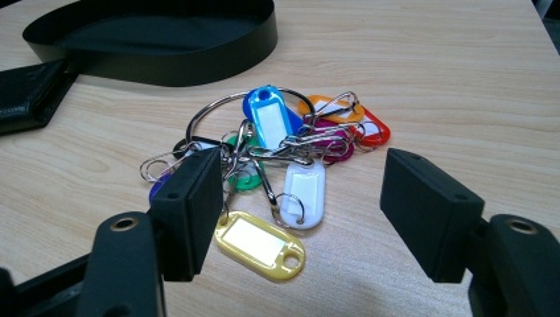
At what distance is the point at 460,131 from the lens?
175 mm

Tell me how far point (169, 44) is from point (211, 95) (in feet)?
0.426

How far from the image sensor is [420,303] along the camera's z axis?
0.369 feet

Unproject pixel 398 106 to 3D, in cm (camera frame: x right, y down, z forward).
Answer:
(8.2, -3.6, 19.8)

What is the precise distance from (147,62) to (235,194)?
154mm

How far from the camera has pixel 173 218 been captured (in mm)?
68

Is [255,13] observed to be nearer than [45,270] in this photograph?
No

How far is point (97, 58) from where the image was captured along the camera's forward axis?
10.30 inches

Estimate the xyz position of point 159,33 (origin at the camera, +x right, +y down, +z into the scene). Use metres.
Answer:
(-0.143, -0.148, 0.340)

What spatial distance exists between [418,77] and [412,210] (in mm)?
172

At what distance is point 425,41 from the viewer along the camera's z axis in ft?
0.838

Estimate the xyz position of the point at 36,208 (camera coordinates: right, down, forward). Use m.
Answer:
(-0.146, 0.030, 0.171)

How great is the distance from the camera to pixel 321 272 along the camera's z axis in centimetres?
12.5

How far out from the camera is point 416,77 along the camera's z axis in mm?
219

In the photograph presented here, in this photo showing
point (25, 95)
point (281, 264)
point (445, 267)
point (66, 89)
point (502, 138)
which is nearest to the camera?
point (445, 267)

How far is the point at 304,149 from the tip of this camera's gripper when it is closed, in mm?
55

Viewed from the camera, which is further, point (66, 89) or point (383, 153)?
point (66, 89)

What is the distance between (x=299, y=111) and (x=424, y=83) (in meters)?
0.097

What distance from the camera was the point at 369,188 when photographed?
0.503 feet

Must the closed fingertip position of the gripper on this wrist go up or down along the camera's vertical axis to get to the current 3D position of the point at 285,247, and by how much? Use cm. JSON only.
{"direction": "down", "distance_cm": 3.5}

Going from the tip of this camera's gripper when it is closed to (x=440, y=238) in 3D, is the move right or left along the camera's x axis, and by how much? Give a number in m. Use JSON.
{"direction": "right", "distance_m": 0.030}

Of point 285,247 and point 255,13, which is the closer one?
point 285,247

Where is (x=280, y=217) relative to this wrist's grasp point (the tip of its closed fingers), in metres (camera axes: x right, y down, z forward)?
(-0.008, 0.023, 0.030)

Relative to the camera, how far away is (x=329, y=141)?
0.163m

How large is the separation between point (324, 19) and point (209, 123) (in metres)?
0.195

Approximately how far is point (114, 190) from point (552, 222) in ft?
0.748

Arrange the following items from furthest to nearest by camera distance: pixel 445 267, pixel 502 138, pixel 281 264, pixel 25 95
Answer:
pixel 25 95
pixel 502 138
pixel 281 264
pixel 445 267
